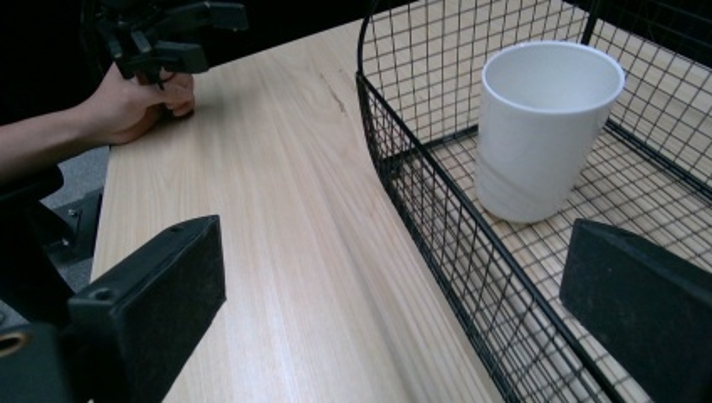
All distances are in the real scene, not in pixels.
The vector from point (104, 76) to point (266, 81) has a length of eighteen centimetres.
The vector from point (158, 116) to point (560, 62) has a length of forty-two centimetres.
The vector from point (247, 111) to point (42, 160) has a length of twenty-three centimetres.
Subtracting the depth of point (477, 319) from that of point (266, 81) gives twenty-four centimetres.
The z-distance from the camera to point (42, 160) is forty centimetres.
The photo places point (158, 116) at a depth of forty-three centimetres.
Of point (104, 76) and point (560, 62), the camera is closer to point (560, 62).
The z-distance from the camera to point (247, 111) is forty-three centimetres.
